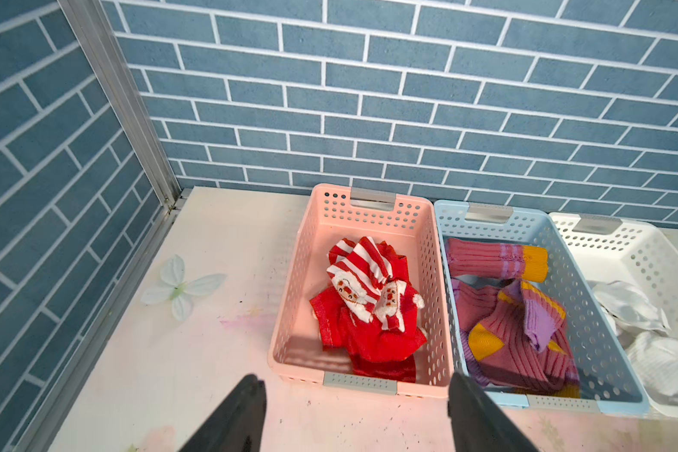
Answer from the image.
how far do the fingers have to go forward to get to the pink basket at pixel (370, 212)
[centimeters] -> 41.2 cm
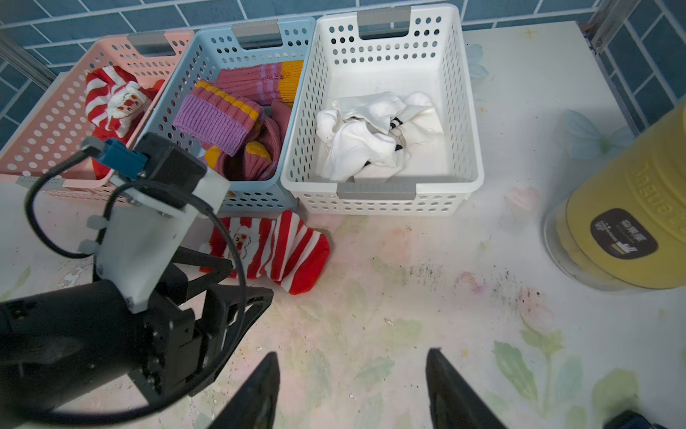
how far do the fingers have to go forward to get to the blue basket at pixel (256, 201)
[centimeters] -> 22.9 cm
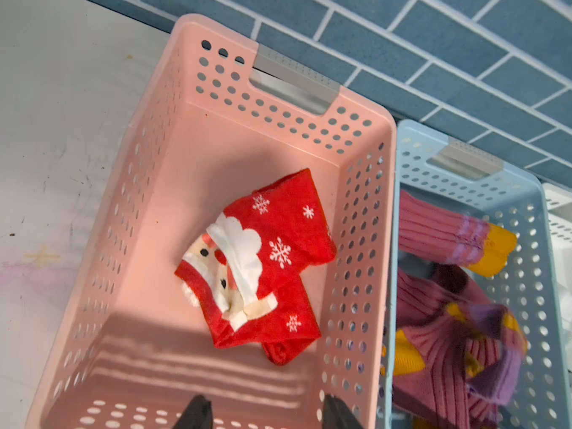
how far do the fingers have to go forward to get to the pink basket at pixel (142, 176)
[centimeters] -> 16.2 cm
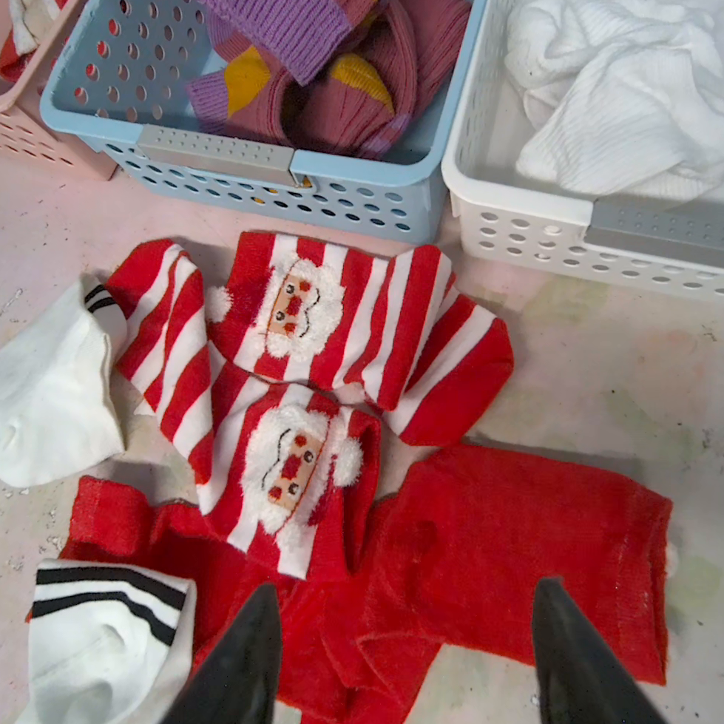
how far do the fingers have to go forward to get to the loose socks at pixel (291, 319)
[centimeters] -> 19.5 cm
